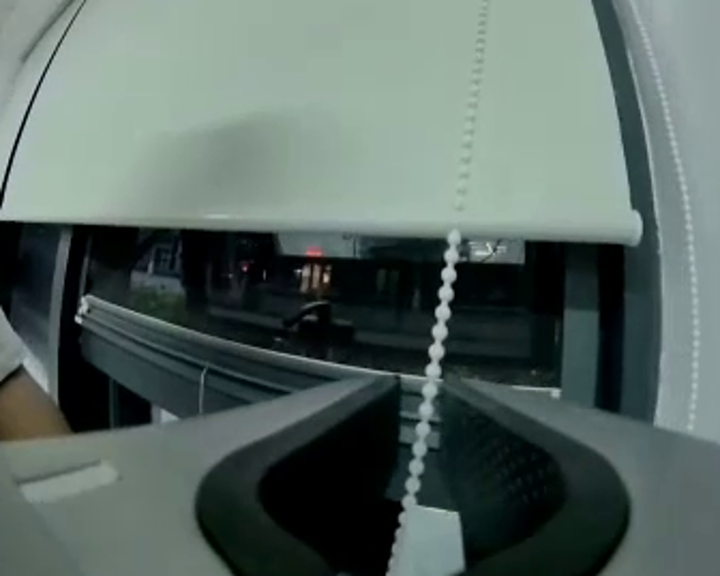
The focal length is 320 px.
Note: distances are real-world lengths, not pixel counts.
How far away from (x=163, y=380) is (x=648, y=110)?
547 millimetres

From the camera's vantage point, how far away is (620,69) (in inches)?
6.40

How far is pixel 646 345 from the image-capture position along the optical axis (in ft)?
0.551

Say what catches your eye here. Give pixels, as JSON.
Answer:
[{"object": "chain", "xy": [442, 305]}]

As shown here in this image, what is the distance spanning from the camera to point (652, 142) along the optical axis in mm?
159

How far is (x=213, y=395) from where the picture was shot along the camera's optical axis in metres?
0.337

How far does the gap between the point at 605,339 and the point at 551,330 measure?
1.75 inches

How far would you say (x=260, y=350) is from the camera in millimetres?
322

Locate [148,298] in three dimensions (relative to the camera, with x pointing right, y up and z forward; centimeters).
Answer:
(-28.0, -2.2, 40.9)

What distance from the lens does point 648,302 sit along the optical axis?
0.168 m

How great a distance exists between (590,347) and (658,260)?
0.080 meters

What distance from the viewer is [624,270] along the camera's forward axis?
0.575 feet

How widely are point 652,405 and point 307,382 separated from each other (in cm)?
27.1

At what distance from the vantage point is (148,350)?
1.238 feet

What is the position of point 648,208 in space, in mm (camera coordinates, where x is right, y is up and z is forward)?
(197, 47, 165)
